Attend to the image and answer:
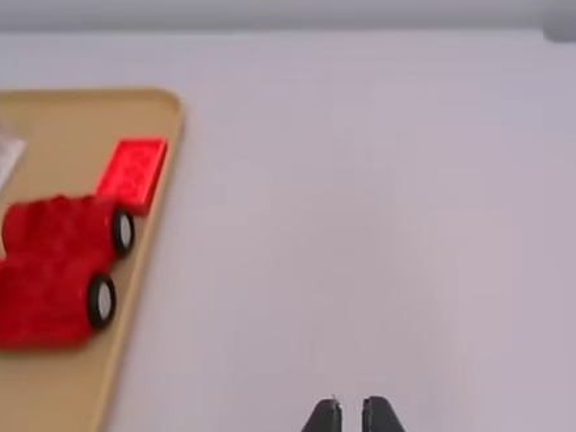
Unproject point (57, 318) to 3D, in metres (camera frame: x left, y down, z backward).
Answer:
(0.105, 0.047, -0.243)

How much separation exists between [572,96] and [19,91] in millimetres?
436

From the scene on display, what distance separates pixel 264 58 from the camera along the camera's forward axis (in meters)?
0.460

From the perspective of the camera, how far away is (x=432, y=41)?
47.1 centimetres

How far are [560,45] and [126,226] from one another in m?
0.412

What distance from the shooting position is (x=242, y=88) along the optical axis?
0.425 m

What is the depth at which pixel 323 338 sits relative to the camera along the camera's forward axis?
0.252 metres

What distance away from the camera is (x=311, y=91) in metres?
0.417

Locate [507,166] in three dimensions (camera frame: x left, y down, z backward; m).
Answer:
(-0.150, -0.034, -0.337)

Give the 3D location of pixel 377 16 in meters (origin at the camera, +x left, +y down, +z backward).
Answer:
(-0.090, -0.198, -0.511)

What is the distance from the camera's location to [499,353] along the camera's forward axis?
0.238 meters

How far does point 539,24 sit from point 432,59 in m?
0.156

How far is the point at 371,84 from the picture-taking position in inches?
16.51

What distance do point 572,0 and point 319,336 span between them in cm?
45.1

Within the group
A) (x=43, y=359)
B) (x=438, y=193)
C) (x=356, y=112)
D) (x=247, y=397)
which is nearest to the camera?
(x=247, y=397)

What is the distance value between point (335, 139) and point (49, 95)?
0.743 ft

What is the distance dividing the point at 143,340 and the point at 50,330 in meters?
0.041

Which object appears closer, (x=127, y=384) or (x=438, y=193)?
(x=127, y=384)

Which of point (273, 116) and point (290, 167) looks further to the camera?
point (273, 116)

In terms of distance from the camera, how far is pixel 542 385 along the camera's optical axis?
22.4 cm

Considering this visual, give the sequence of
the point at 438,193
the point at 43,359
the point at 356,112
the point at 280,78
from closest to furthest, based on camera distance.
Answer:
the point at 43,359 → the point at 438,193 → the point at 356,112 → the point at 280,78

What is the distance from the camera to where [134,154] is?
1.137ft

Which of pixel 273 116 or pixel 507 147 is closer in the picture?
pixel 507 147
